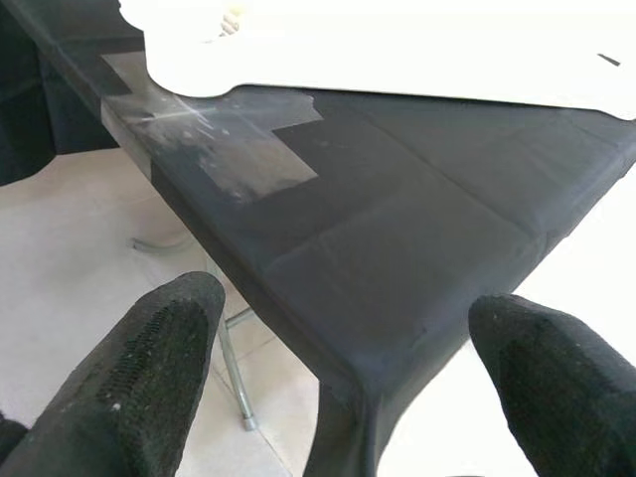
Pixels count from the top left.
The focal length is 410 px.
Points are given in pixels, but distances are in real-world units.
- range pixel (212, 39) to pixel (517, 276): 25 cm
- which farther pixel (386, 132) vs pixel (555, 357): pixel (386, 132)
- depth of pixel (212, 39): 27 cm
